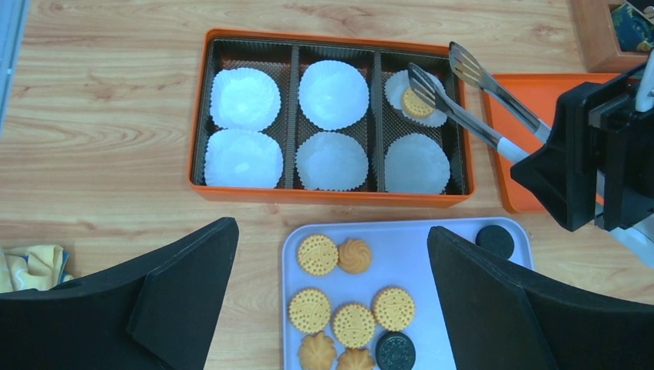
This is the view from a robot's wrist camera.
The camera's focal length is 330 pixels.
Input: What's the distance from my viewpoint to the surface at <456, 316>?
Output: about 11.4 cm
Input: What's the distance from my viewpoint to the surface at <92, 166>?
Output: about 39.5 cm
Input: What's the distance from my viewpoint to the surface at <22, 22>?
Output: about 43.1 cm
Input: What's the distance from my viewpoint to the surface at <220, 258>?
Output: about 12.9 cm
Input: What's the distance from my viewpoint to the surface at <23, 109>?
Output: about 40.3 cm
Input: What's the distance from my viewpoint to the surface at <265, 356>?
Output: about 36.5 cm
